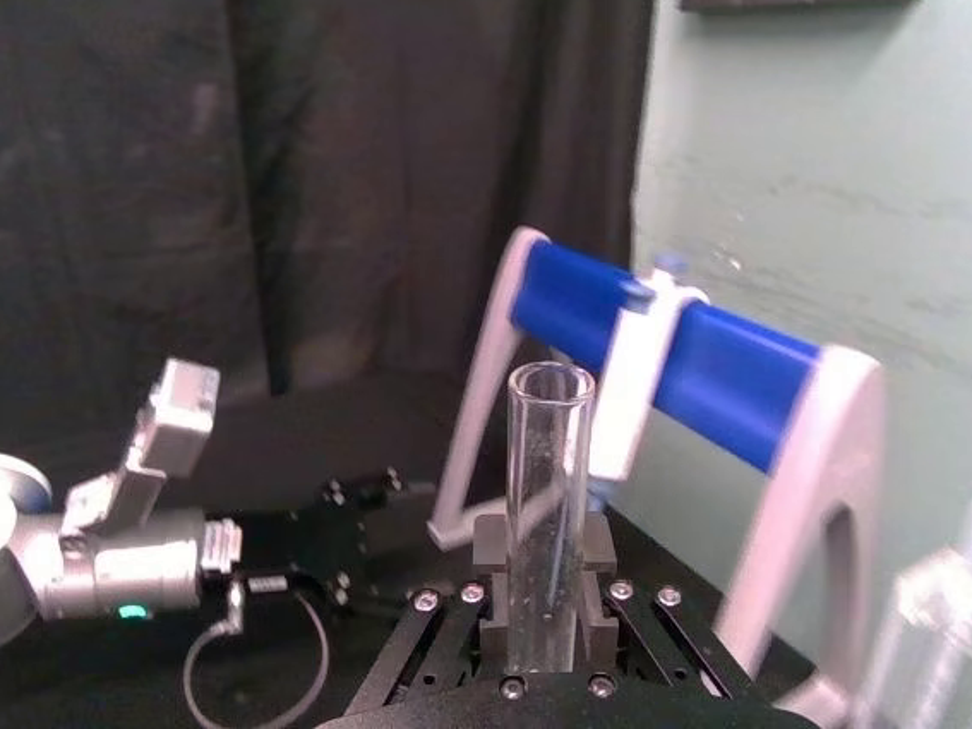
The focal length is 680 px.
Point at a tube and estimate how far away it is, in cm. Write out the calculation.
Location: (551, 472)
Edges: (506, 519), (581, 520)
Span in pixels = sqrt((581 - 506)^2 + (520 - 519)^2) = 75 px
Physical span ≈ 1.5 cm
Depth = focal length * physical span / span in pixels = 680 * 1.5 / 75 = 13.6 cm
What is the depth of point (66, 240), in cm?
66.9
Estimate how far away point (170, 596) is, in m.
0.379
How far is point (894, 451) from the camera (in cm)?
72.0
